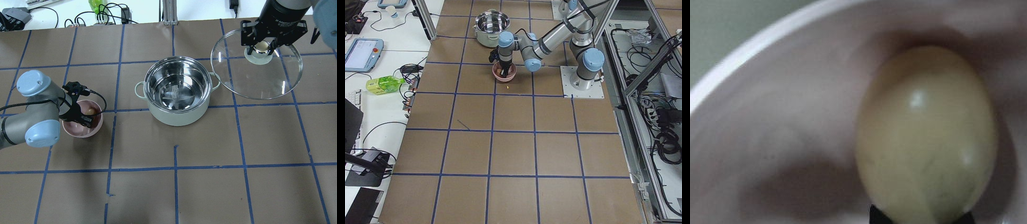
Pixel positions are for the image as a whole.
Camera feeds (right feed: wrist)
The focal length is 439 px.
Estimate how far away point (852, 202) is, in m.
0.161
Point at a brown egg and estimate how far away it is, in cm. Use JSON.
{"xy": [925, 133], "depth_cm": 14.0}
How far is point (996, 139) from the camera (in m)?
0.145
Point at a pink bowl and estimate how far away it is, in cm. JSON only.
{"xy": [722, 133], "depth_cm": 15.4}
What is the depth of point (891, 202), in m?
0.143
